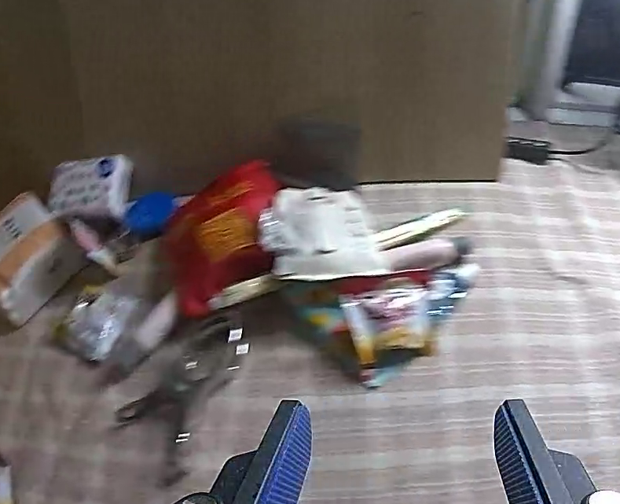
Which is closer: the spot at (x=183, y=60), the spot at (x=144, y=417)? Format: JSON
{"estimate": "spot at (x=144, y=417)"}
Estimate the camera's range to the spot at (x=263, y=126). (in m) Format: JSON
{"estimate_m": 0.412}
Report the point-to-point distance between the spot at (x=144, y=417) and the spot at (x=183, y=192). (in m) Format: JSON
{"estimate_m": 0.223}
